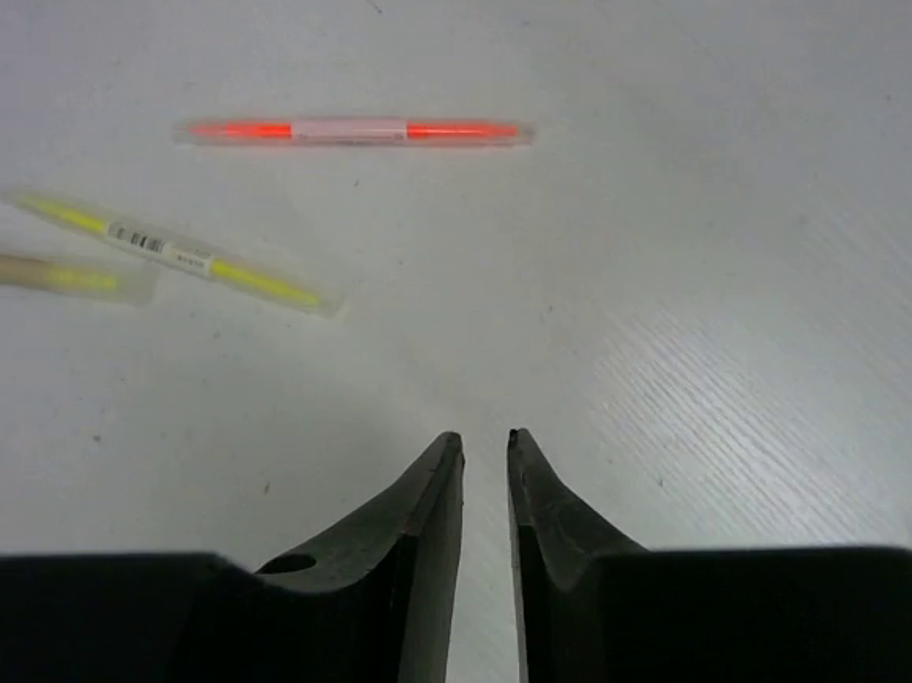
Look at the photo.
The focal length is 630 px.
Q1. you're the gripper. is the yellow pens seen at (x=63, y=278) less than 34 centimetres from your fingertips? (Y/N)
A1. Y

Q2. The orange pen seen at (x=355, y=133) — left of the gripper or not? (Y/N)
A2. Y

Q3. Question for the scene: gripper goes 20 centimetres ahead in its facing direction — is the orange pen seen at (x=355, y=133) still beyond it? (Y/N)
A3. N

